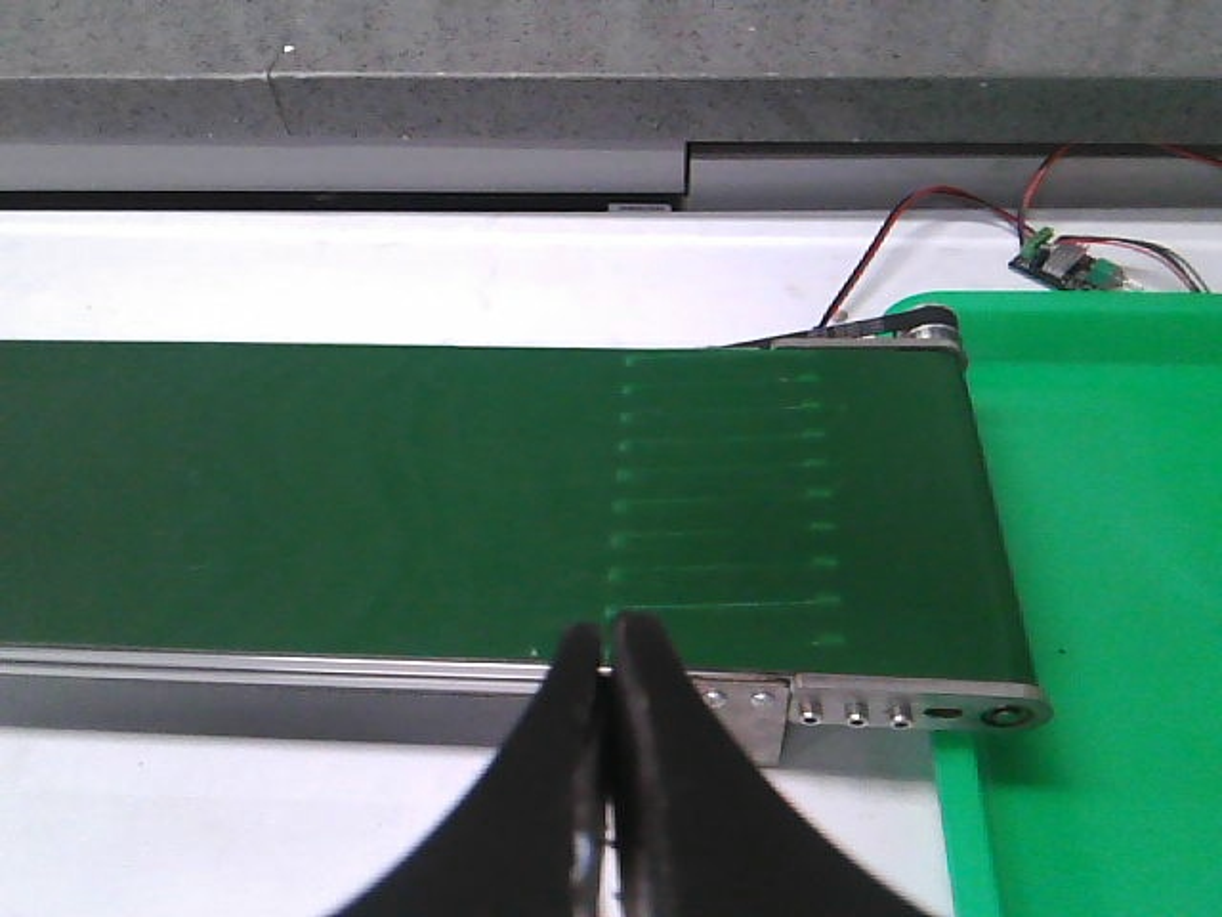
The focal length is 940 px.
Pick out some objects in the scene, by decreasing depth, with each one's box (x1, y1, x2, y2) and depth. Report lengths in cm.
small green circuit board: [1010, 227, 1127, 290]; 50.9 cm
green mat: [897, 292, 1222, 917]; 44.8 cm
dark green panel: [0, 342, 1031, 680]; 34.4 cm

